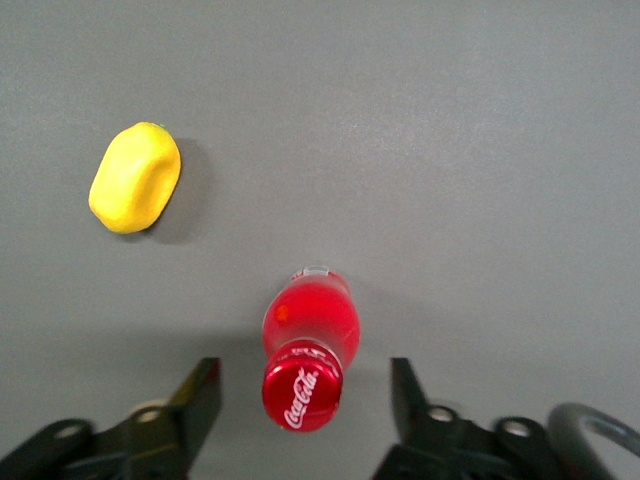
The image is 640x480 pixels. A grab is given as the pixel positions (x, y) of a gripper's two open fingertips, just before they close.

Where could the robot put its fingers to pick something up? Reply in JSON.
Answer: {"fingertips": [[129, 240], [162, 123]]}

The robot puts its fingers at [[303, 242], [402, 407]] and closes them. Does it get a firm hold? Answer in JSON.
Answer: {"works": false, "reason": "slips"}

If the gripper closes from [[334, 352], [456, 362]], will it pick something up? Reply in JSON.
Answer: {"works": false, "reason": "finger_hits_object"}

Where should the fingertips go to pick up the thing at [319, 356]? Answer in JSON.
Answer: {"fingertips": [[240, 355], [366, 365]]}

